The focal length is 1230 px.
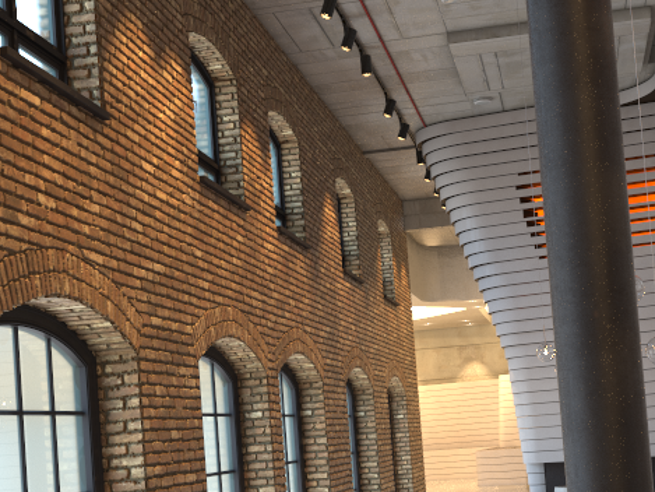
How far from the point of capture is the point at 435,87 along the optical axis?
17.0 m

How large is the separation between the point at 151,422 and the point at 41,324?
1325mm

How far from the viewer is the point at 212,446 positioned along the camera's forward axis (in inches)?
459

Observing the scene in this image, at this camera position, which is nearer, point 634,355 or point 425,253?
point 634,355

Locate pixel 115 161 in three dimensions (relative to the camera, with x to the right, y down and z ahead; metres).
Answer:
(-1.50, -0.59, 8.84)

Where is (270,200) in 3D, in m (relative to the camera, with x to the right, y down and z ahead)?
(-0.62, -0.48, 13.47)

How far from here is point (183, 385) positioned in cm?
984

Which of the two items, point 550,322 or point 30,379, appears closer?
point 30,379

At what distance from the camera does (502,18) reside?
1440 cm

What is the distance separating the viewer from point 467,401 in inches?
1442

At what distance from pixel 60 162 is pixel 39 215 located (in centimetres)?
54

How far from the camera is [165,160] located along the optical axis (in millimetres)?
9988

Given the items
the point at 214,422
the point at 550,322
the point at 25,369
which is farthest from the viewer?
the point at 550,322

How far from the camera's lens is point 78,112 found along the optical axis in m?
8.27

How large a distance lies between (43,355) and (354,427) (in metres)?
11.2

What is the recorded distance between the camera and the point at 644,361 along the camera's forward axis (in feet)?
57.8

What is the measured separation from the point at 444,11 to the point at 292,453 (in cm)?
547

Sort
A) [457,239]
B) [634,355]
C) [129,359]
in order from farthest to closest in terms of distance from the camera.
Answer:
[457,239]
[129,359]
[634,355]

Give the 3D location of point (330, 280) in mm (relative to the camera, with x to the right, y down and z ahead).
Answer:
(38, 464, 16446)

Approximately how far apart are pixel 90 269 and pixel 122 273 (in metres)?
0.62

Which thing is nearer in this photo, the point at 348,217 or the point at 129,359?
the point at 129,359

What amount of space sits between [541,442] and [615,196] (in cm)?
1337

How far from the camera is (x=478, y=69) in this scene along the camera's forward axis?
1581 centimetres
